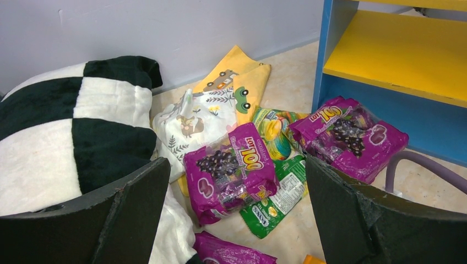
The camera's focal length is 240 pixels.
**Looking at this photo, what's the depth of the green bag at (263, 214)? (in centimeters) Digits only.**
42.0

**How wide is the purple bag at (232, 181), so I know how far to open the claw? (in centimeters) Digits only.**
15.3

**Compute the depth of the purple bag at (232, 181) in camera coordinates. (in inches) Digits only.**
15.7

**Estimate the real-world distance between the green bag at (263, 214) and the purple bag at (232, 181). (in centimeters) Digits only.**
8.7

